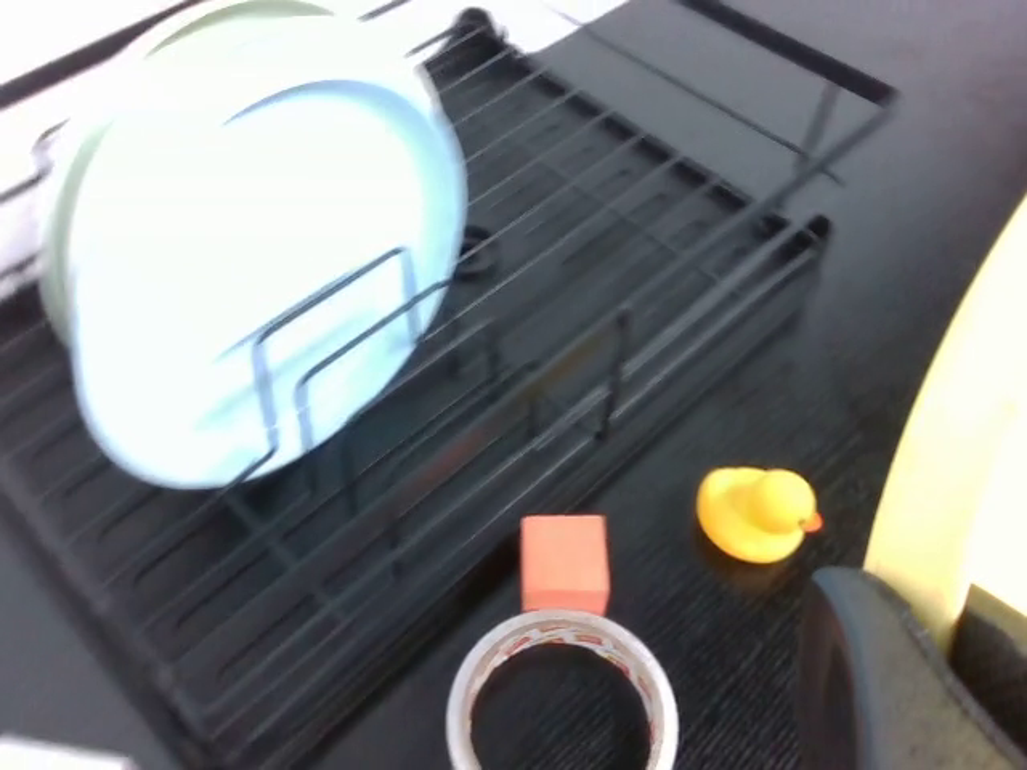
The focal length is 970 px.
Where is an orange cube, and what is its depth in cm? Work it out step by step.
Location: (565, 563)
Edge pixels: (565, 515), (565, 608)
Apparent size = 608 - 515 = 93 px
True size: about 4.1 cm
Distance from the camera = focal length * true size / apparent size = 970 * 4.1 / 93 = 42.8 cm
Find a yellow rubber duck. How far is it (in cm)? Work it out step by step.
Location: (755, 514)
Edge pixels: (697, 515), (820, 515)
Apparent size = 820 - 697 = 123 px
True size: about 5.7 cm
Distance from the camera = focal length * true size / apparent size = 970 * 5.7 / 123 = 45.0 cm
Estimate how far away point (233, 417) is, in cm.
44.3
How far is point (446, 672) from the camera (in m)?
0.43
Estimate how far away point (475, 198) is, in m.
0.62
